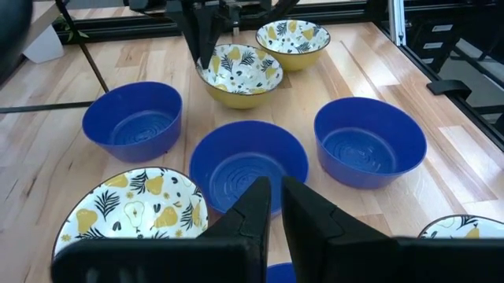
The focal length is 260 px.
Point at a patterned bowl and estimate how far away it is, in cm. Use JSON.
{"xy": [146, 204], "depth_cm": 26.4}
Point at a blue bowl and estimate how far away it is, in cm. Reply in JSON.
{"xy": [372, 144], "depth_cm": 34.0}
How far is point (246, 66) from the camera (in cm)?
41.5
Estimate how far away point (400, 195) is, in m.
0.292
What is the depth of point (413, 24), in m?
0.598
